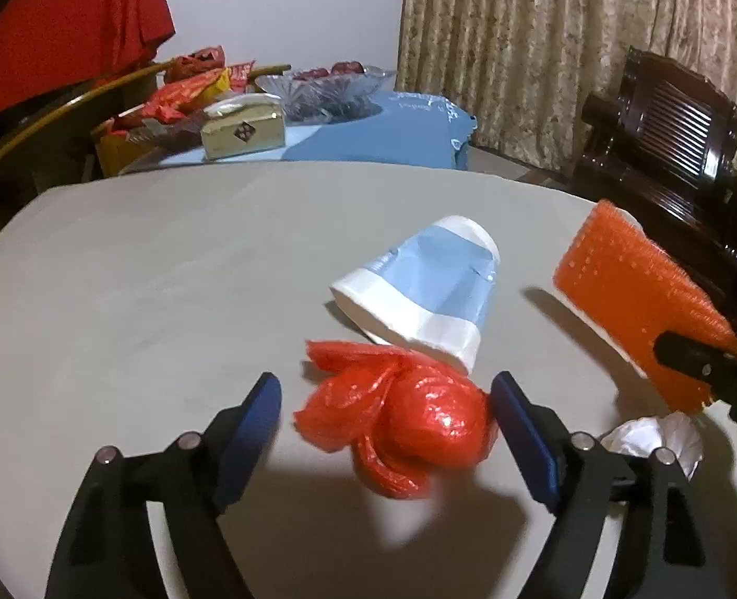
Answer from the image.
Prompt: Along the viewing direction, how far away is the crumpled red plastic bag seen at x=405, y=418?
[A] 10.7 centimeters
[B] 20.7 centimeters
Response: A

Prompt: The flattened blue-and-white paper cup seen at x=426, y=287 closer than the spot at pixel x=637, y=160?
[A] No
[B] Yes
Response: B

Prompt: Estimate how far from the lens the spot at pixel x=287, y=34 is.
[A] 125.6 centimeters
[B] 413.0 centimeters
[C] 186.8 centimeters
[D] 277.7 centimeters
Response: A

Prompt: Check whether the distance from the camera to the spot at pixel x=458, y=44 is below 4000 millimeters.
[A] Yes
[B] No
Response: A

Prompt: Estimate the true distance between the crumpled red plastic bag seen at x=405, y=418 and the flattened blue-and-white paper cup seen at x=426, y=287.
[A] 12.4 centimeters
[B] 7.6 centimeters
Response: B

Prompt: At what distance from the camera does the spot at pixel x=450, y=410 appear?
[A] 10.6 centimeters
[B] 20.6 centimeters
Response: A

